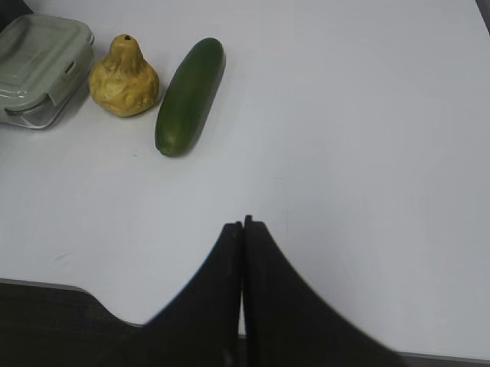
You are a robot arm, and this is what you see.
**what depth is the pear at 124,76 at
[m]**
The camera is 0.398 m from the pear at 124,76.

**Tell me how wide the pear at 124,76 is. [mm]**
Probably around 71 mm.

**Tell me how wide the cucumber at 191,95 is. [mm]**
53 mm wide.

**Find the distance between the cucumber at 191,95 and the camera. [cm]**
Depth: 41.1 cm.

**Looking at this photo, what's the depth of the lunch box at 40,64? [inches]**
That's 15.8 in.

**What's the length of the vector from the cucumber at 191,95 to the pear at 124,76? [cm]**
~7.1 cm

